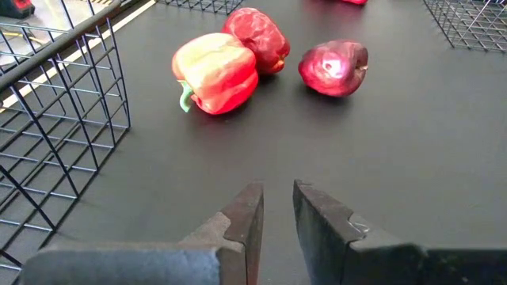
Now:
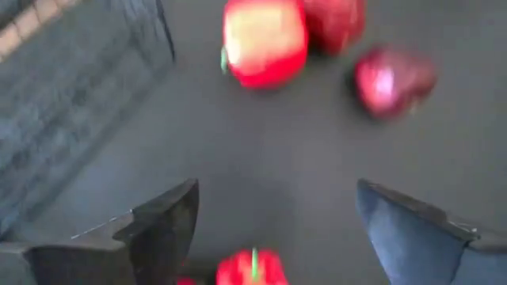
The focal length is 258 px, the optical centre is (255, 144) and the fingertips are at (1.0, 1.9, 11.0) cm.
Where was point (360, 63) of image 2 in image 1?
[302, 63]
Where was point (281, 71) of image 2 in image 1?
[240, 86]
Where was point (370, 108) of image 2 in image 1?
[330, 92]
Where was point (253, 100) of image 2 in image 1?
[220, 130]
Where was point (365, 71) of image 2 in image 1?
[311, 65]
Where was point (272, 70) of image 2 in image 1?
[234, 84]
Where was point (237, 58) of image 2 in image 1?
[199, 81]
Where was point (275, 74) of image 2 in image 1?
[237, 88]
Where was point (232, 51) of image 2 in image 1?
[192, 78]
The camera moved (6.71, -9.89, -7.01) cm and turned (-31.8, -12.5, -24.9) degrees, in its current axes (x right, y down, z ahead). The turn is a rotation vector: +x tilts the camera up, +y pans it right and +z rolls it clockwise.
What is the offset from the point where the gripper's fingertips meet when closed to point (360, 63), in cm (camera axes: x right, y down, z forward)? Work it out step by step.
Match in image 1: (302, 63)
Lens distortion: small
Without the rotation = (302, 63) rotated by (31.8, 12.5, 24.9) degrees = (489, -104)
Disparity in y = -104 - 63 = -167 px
Pixels from centre = -104 - 144 = -248 px
Depth = (focal length * move down - pixels from centre * move ahead) / disparity = (258 * (-9.89) - (-248) * (-7.01)) / (-167) = (-2551.62 - 1738.48) / (-167) = -4290.1 / (-167) = 25.7 cm
Right of the camera = (x - centre x) * depth / focal length = (360 - 255) * 25.7 / 258 = 10.5 cm
Down from the camera = (y - centre y) * depth / focal length = (63 - 144) * 25.7 / 258 = -8.1 cm
Offset = (right, down, depth) - fingertips = (10.5, -8.1, 25.7) - (1.0, 1.9, 11.0) = (9.5, -10.0, 14.7) cm
Between the fingers? no
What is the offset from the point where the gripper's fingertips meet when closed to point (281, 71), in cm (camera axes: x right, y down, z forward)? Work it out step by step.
Match in image 1: (240, 86)
Lens distortion: small
Without the rotation = (240, 86) rotated by (31.8, 12.5, 24.9) degrees = (378, -95)
Disparity in y = -95 - 71 = -166 px
Pixels from centre = -95 - 144 = -239 px
Depth = (focal length * move down - pixels from centre * move ahead) / disparity = (258 * (-9.89) - (-239) * (-7.01)) / (-166) = (-2551.62 - 1675.39) / (-166) = -4227.01 / (-166) = 25.5 cm
Right of the camera = (x - centre x) * depth / focal length = (281 - 255) * 25.5 / 258 = 2.6 cm
Down from the camera = (y - centre y) * depth / focal length = (71 - 144) * 25.5 / 258 = -7.2 cm
Offset = (right, down, depth) - fingertips = (2.6, -7.2, 25.5) - (1.0, 1.9, 11.0) = (1.6, -9.1, 14.5) cm
Between the fingers? no
